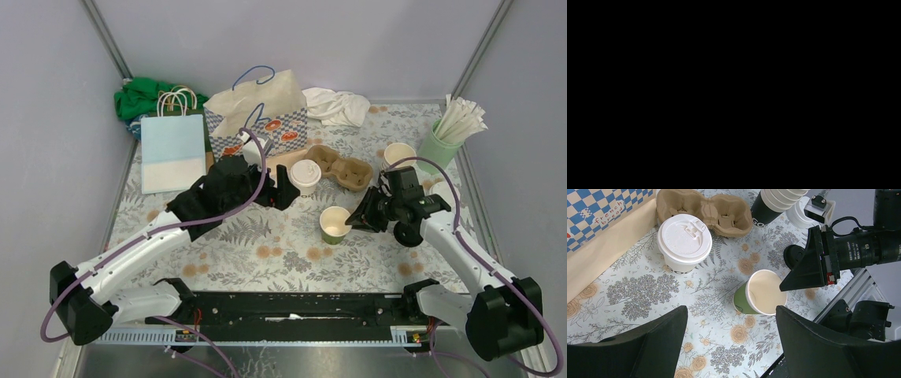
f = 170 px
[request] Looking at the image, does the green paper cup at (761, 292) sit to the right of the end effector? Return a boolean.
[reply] True
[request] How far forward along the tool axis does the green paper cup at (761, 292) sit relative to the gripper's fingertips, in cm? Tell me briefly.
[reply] 14.3 cm ahead.
